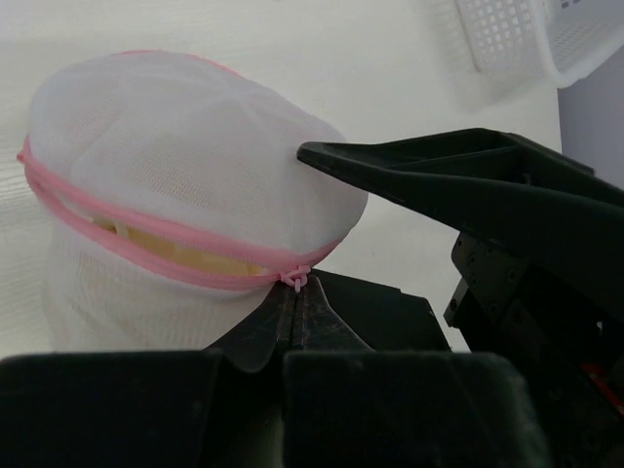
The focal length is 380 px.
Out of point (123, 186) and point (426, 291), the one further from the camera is point (426, 291).
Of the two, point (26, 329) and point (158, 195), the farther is point (26, 329).
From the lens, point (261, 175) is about 14.6 cm away.
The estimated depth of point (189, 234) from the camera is 13.5 cm.
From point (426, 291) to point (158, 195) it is 38.8 cm.
